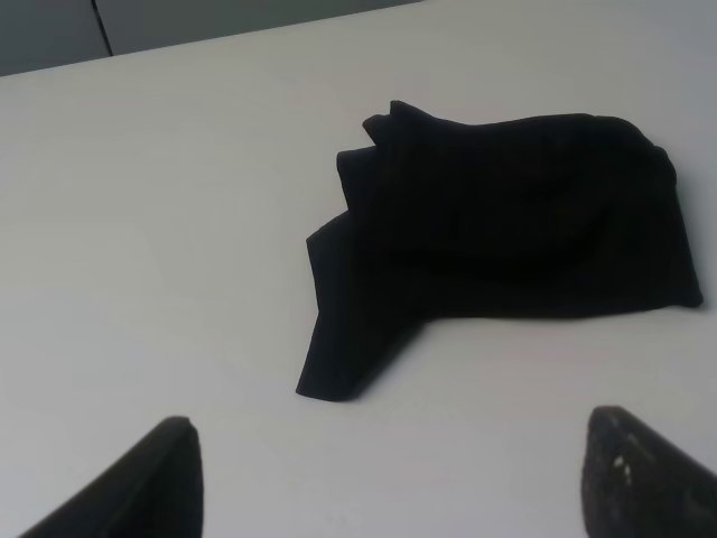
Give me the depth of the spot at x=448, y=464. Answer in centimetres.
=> Approx. 40 cm
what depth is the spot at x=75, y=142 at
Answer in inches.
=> Approx. 23 in
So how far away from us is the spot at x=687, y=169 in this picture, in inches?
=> Approx. 22 in
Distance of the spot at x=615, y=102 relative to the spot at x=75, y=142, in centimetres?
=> Approx. 47 cm
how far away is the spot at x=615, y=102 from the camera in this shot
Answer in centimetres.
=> Approx. 61 cm
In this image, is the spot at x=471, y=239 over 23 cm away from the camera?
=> Yes
